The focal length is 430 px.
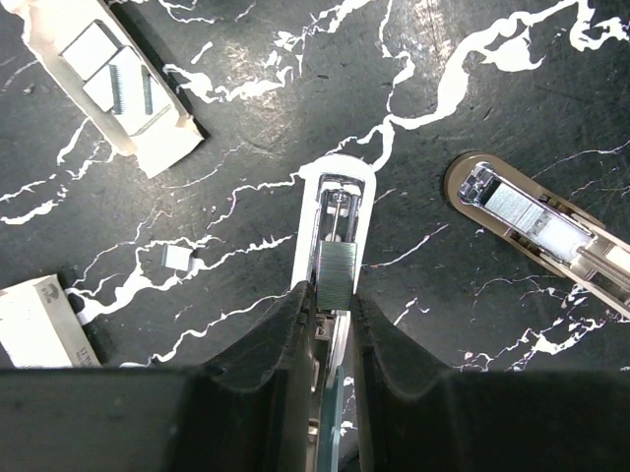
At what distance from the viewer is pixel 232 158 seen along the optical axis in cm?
18.7

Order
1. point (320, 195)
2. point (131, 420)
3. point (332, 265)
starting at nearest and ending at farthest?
1. point (131, 420)
2. point (332, 265)
3. point (320, 195)

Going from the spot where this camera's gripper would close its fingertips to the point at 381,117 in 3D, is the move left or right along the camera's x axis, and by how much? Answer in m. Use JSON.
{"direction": "right", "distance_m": 0.022}

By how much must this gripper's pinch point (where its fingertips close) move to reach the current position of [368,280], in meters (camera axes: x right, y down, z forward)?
(0.020, 0.002, 0.053)

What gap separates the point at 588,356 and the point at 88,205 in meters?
0.25

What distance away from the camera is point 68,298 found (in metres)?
0.21

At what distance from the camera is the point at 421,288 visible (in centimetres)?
20.2

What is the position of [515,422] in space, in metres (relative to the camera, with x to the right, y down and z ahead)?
(0.015, 0.014, 0.030)

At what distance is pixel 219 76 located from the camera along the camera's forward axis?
0.578 feet

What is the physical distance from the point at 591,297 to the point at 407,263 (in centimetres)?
9.3

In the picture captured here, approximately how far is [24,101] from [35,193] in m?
0.04

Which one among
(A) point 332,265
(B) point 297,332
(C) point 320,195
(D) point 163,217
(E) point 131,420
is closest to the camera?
(E) point 131,420

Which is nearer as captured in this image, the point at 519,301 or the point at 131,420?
the point at 131,420

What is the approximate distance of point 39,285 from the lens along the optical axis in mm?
194

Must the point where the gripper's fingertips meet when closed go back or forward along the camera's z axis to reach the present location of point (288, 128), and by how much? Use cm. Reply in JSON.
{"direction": "forward", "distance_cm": 3.2}

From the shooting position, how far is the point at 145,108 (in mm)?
172

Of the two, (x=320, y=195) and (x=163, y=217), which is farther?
(x=163, y=217)

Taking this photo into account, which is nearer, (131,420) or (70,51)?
(131,420)

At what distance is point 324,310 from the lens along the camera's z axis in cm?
14.7

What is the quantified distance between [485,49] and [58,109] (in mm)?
178

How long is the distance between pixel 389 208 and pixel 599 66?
0.10 meters

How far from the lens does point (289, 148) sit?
18.4 cm

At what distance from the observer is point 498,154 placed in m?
0.18

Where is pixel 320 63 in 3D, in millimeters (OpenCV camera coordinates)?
(2, -70, 173)

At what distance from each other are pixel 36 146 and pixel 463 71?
0.18m

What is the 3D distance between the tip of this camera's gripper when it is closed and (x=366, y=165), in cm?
5.8

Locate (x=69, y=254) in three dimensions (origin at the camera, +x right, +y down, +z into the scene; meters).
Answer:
(-0.115, 0.009, 0.204)
